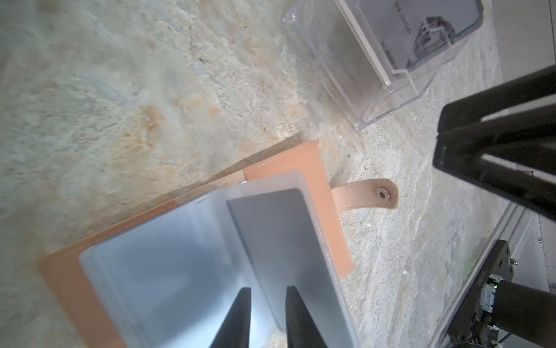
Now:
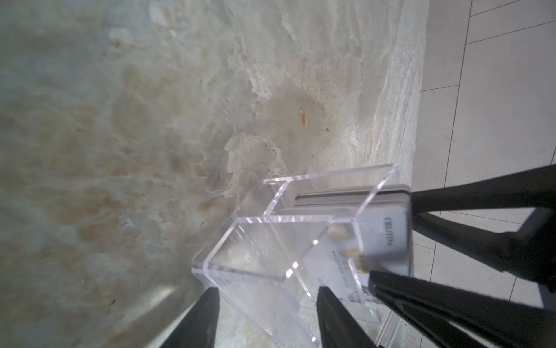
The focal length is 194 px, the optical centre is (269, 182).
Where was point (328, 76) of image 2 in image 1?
out of view
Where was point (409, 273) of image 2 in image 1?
moved
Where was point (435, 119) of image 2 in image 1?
out of view
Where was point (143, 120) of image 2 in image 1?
out of view
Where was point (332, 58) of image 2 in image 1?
out of view
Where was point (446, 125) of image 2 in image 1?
out of view
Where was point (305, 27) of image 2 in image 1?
out of view
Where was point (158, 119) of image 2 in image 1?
out of view
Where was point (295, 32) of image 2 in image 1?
out of view
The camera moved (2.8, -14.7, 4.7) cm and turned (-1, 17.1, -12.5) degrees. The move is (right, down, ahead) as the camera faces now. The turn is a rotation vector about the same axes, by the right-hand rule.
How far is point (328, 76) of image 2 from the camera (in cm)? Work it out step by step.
Same point in image 1: out of view, so can't triangulate
Depth by eye ≈ 14.4 cm
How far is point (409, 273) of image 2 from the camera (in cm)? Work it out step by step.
Same point in image 1: it moved, so can't triangulate
Depth by eye ≈ 9.2 cm
